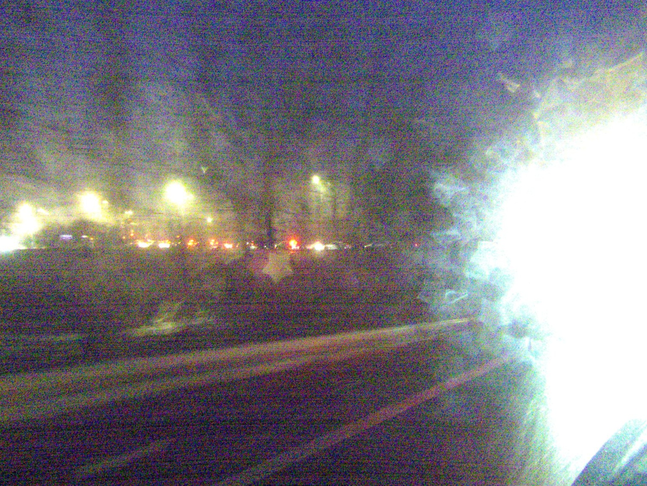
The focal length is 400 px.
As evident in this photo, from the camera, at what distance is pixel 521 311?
802cm

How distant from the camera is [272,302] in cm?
948

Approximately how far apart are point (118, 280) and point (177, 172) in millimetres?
4347

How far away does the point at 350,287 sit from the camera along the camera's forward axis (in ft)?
34.0

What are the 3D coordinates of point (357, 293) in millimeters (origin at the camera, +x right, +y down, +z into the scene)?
(764, 1103, 9129)

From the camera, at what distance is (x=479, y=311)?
29.4 feet

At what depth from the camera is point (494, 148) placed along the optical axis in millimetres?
17203

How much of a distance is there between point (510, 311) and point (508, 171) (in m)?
11.6

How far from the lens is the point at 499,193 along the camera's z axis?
55.7ft

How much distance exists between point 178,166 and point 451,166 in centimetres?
925

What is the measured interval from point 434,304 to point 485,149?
1054 centimetres

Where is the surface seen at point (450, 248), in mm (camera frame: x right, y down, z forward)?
(4369, 196, 14174)

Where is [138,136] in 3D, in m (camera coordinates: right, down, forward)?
(-3.43, -1.89, 7.23)

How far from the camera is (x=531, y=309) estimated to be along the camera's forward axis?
8529 millimetres

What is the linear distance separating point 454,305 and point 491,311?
1008 millimetres

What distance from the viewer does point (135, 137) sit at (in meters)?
7.22

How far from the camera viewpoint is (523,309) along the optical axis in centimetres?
866

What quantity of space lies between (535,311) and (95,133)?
8915 mm
